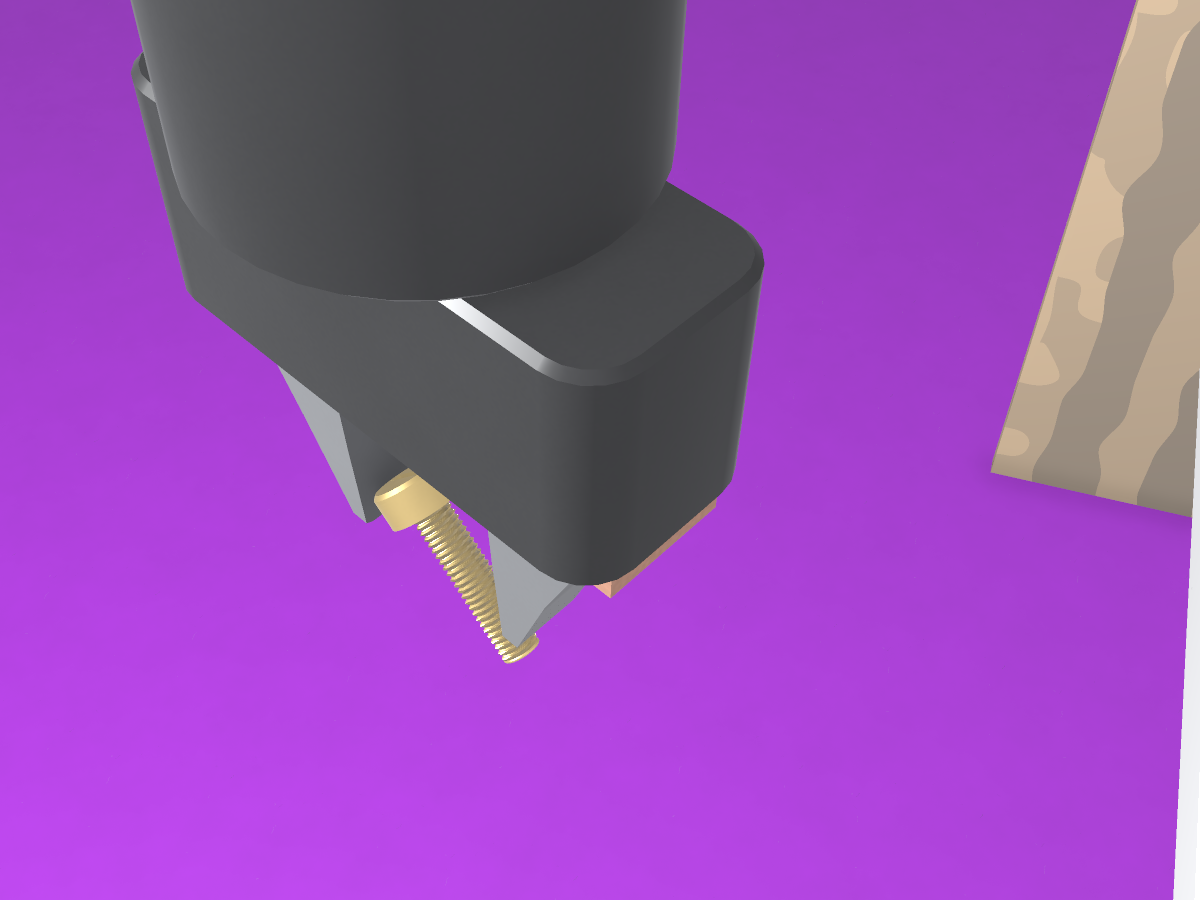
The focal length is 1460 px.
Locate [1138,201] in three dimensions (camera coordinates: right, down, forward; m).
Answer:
(0.522, -0.241, 1.412)

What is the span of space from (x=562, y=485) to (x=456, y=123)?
51 millimetres

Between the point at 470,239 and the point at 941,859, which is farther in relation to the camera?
the point at 941,859

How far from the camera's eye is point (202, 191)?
0.17m

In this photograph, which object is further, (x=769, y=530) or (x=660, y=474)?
(x=769, y=530)

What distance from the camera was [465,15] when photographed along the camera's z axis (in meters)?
0.15

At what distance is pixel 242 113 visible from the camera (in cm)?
15.9

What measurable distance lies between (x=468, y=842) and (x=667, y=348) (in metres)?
1.31

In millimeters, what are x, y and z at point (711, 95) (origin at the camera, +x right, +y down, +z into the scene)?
(172, -547, 2247)

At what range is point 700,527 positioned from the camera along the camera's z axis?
5.519 feet

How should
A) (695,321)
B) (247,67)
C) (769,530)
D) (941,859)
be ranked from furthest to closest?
1. (769,530)
2. (941,859)
3. (695,321)
4. (247,67)

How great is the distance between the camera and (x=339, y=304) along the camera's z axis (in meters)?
0.20

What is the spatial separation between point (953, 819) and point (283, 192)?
1389mm

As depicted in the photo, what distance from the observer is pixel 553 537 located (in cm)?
19.5

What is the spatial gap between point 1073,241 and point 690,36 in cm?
105.2

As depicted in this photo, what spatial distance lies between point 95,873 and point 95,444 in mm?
566

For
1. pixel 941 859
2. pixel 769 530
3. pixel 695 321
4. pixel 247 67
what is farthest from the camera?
pixel 769 530

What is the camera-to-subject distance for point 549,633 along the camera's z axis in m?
1.58

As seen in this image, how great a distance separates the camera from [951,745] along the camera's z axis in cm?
149.4

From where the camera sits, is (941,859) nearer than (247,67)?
No

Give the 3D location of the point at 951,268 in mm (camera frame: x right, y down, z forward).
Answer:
(479, -247, 1982)

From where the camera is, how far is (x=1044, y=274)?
1975mm

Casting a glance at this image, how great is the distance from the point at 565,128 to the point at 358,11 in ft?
0.09
